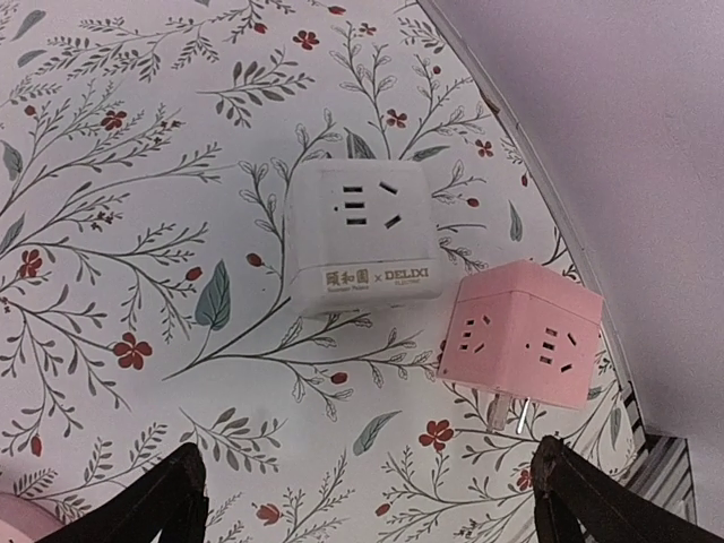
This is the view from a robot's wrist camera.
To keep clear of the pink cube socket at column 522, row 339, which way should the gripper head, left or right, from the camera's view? Left
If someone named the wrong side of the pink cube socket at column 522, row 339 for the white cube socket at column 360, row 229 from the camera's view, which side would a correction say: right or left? Left
